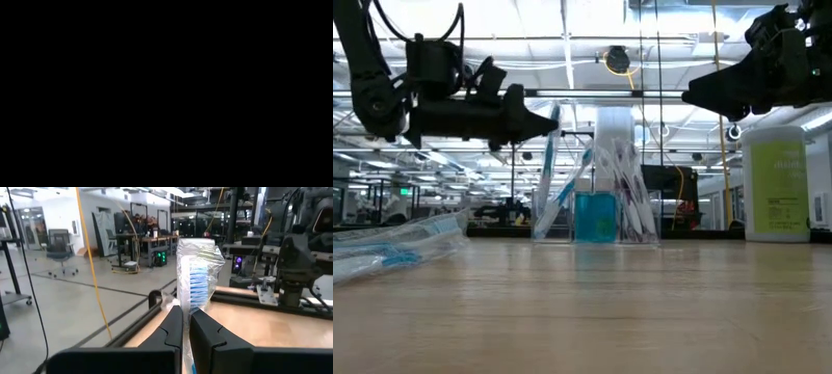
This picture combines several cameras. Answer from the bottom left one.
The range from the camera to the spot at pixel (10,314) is 7.3 feet.
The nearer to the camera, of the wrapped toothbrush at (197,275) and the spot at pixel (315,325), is the wrapped toothbrush at (197,275).
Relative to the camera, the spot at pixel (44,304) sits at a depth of 8.2 feet.
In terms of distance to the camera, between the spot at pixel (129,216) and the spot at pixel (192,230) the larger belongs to the spot at pixel (192,230).
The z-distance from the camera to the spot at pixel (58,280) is 12.0 feet.
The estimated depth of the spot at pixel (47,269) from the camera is 14.0 feet.
